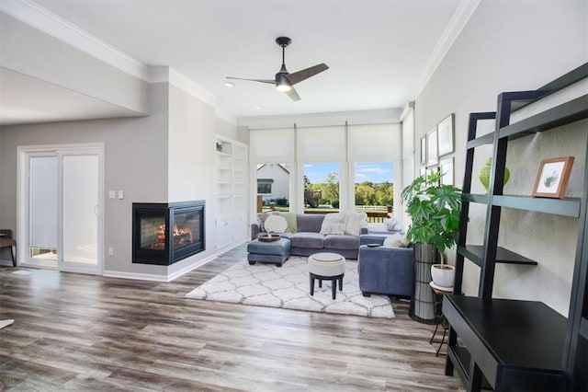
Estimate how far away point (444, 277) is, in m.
2.410
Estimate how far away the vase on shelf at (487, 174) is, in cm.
191.4
